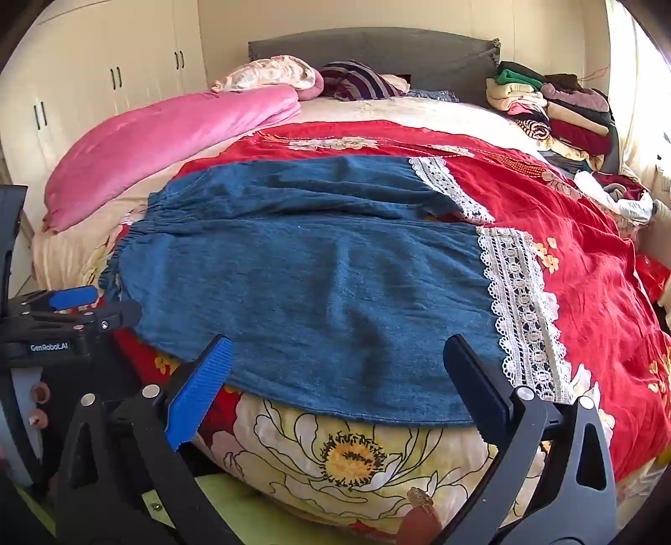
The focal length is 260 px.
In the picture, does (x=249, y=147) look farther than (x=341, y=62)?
No

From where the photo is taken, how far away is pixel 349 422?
0.150 metres

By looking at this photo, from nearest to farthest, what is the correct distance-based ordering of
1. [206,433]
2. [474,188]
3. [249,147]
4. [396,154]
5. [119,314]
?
[119,314] → [206,433] → [474,188] → [396,154] → [249,147]

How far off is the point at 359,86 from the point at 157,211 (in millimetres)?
1456

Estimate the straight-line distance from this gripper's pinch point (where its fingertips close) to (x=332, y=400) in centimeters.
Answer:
5.8

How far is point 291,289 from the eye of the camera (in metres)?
0.222

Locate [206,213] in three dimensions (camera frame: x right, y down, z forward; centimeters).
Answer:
(-17.3, -7.4, 31.2)

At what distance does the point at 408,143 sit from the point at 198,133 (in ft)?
2.069

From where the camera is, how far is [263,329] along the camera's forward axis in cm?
19.8

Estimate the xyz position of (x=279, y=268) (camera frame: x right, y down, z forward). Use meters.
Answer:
(-0.051, 0.000, 0.239)

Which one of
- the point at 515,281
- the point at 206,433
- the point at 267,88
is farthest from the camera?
the point at 267,88

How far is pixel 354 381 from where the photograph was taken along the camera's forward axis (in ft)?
0.531

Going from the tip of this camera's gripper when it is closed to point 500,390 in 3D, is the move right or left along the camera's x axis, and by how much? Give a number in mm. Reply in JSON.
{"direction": "right", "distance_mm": 51}

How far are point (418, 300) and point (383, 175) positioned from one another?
0.230 meters

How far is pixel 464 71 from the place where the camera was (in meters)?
1.356

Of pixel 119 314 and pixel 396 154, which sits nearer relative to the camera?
pixel 119 314

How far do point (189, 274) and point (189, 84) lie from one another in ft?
9.928

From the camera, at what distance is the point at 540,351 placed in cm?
14.9

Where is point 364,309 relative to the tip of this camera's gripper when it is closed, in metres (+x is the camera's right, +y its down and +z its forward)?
(0.022, -0.004, 0.072)

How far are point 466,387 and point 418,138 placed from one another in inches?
24.94

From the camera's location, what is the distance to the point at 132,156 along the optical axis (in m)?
0.519

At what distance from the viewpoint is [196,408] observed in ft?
0.235

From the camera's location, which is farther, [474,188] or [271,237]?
[474,188]

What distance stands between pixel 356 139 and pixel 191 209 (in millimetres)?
403

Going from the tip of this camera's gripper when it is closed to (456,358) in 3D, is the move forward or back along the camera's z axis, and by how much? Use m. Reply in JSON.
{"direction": "back", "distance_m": 0.041}

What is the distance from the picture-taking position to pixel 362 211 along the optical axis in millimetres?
292

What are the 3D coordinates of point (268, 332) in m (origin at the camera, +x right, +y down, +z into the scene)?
(-0.053, 0.051, 0.195)
